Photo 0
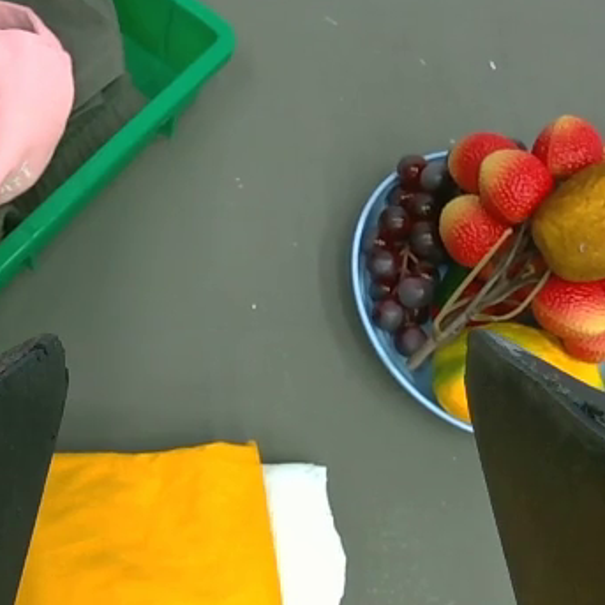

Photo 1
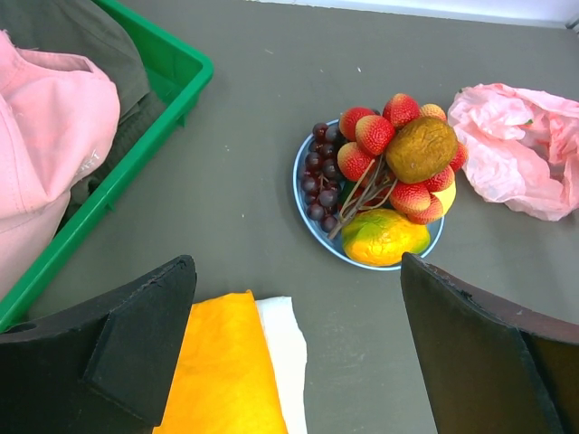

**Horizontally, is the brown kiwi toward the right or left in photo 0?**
Right.

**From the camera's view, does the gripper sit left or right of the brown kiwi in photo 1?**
Left.

